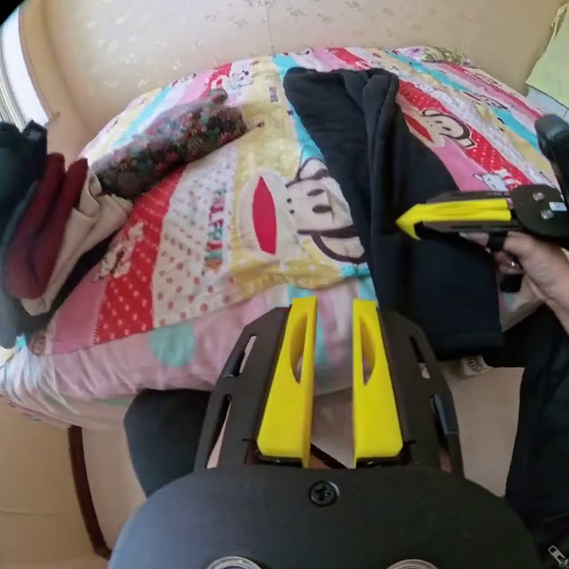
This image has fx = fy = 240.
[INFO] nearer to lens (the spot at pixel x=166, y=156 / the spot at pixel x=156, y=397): the spot at pixel x=156, y=397
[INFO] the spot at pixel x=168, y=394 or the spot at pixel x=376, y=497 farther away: the spot at pixel x=168, y=394
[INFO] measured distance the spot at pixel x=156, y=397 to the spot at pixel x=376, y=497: 31.6 centimeters
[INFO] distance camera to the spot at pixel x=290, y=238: 29.6 centimeters
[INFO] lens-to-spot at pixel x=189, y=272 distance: 29.3 centimeters
